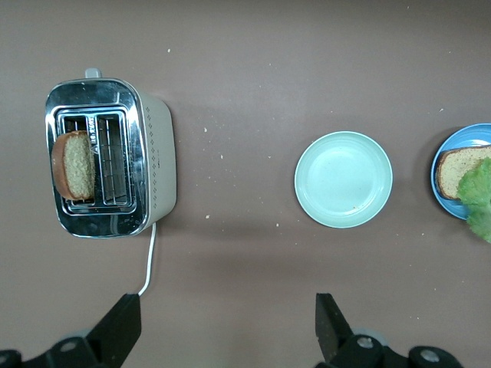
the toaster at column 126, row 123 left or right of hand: left
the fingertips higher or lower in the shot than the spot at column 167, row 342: higher
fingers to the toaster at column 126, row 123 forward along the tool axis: 0.30m
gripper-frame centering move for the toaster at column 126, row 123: 0.17m left, 0.13m up
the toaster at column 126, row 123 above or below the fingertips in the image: above
